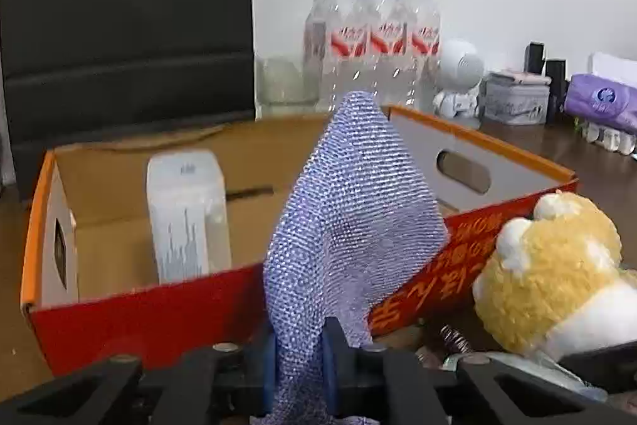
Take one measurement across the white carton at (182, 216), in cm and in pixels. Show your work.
Actual span ≈ 4.2 cm
Edges: (149, 221), (226, 211)
Span in pixels = √((226 - 149)² + (221 - 211)²) = 78 px
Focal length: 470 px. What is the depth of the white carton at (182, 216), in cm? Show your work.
Distance = focal length × actual span / span in pixels = 470 × 4.2 / 78 = 25.3 cm
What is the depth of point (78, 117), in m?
0.418
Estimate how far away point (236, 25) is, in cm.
44.4
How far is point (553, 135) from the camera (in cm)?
66.8
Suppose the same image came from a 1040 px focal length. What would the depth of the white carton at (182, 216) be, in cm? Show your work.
Distance = focal length × actual span / span in pixels = 1040 × 4.2 / 78 = 56.0 cm
